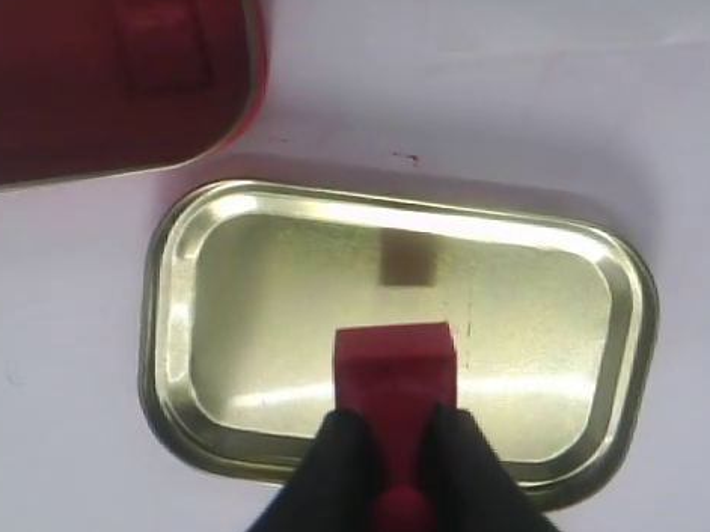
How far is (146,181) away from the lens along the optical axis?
20.1cm

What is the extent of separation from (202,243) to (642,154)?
0.386 ft

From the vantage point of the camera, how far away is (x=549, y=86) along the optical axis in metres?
0.187

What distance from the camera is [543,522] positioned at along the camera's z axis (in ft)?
0.273

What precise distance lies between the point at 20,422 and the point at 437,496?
0.164 m

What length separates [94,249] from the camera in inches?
8.17

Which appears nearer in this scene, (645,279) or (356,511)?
(356,511)

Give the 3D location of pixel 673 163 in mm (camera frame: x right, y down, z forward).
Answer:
(82, -26, 189)

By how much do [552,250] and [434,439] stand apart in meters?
0.104

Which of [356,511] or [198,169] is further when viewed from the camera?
[198,169]

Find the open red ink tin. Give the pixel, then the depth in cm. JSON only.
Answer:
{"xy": [73, 59], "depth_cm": 18.3}

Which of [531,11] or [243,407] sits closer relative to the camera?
[531,11]

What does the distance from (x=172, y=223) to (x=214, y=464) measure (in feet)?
0.232

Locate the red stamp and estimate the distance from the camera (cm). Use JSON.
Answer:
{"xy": [392, 374], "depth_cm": 11.7}

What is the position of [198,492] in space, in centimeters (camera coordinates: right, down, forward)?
(-4.6, 6.7, 22.3)

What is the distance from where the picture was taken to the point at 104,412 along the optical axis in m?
0.219

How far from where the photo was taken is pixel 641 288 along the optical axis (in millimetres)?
194

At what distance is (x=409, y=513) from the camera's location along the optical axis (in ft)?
0.329

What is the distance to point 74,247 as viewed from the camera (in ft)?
0.683

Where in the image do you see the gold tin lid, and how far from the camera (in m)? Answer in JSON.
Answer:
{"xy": [269, 285], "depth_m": 0.204}
